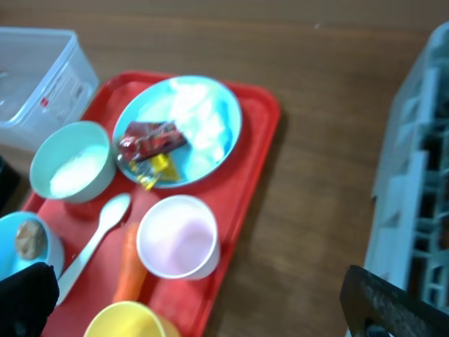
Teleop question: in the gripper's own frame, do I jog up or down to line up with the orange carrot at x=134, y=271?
Down.
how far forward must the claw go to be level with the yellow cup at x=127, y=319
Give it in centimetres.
12.1 centimetres.
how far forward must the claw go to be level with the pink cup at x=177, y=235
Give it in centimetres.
21.4 centimetres.
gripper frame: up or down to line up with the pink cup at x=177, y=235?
Down.
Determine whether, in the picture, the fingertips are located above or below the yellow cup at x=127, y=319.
Above.
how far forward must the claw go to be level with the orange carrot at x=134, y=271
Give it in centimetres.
18.0 centimetres.
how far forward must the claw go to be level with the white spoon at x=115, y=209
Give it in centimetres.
26.5 centimetres.
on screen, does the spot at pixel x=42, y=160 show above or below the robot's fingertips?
Above.
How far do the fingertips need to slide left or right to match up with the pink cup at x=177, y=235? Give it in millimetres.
Left: 23 millimetres.
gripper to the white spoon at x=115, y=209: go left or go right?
Left.
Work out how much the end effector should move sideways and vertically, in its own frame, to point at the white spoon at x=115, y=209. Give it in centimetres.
Left: 10.7 centimetres; down: 14.2 centimetres.
